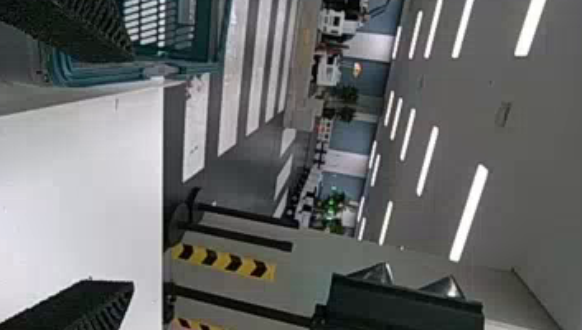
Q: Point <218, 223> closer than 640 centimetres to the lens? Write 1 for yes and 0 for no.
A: 1
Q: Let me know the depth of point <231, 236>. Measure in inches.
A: 98.6 inches
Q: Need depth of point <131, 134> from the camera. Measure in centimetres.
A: 56.5 centimetres
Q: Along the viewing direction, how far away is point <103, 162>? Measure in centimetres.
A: 50.7 centimetres
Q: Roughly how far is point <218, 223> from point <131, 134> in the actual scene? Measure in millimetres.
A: 2716 millimetres
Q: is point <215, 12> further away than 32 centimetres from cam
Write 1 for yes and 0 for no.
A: 1
